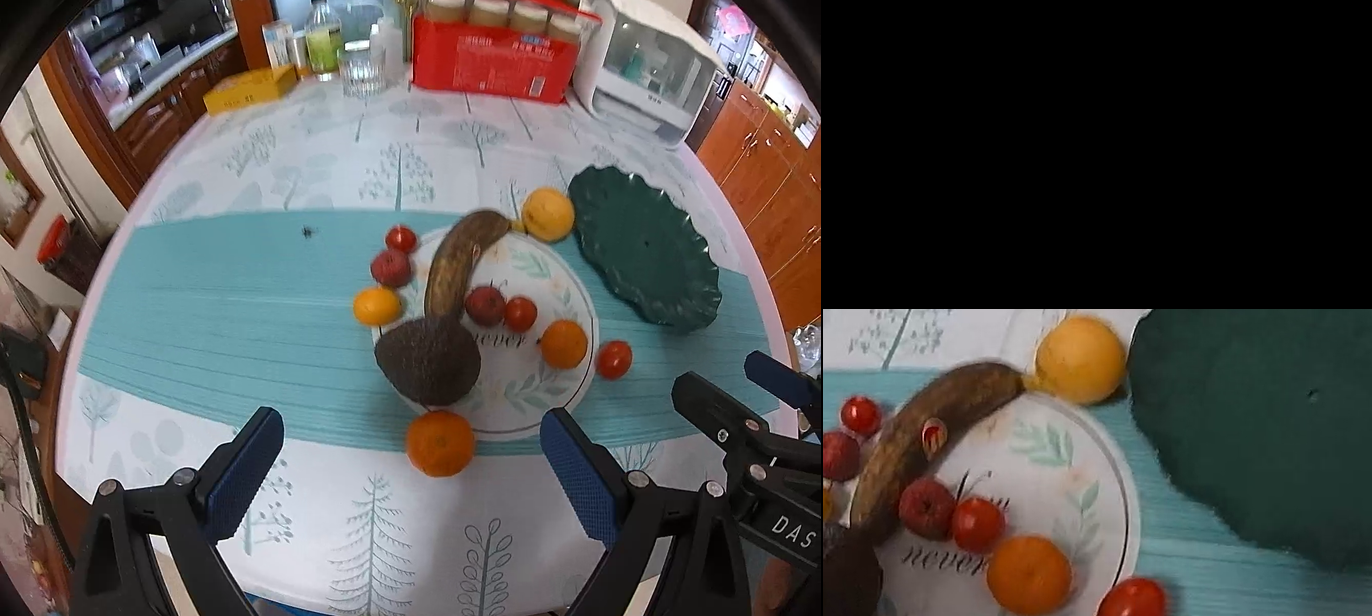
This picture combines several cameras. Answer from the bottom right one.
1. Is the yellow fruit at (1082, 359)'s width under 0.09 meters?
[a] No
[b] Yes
b
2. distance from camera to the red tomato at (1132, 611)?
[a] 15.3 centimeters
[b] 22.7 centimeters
b
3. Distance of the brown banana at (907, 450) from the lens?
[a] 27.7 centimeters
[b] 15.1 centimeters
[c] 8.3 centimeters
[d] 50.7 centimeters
a
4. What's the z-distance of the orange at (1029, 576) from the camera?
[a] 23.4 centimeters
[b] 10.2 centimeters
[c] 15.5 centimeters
a
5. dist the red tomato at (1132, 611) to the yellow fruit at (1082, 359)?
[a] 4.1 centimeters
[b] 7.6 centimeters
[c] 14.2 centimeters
c
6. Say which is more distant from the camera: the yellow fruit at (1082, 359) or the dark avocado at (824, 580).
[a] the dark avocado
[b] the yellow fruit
b
